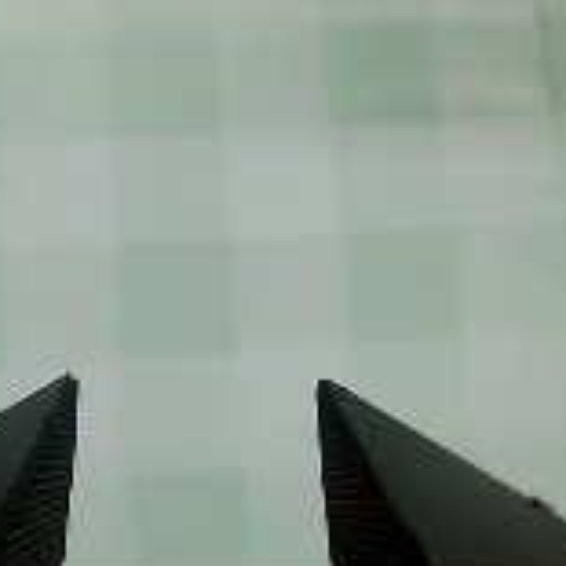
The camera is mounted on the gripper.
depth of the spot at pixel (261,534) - 29 centimeters
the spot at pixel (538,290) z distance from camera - 31 centimeters
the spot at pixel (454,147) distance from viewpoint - 31 centimeters
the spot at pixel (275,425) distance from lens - 29 centimeters
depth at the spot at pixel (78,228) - 30 centimeters
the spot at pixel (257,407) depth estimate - 29 centimeters
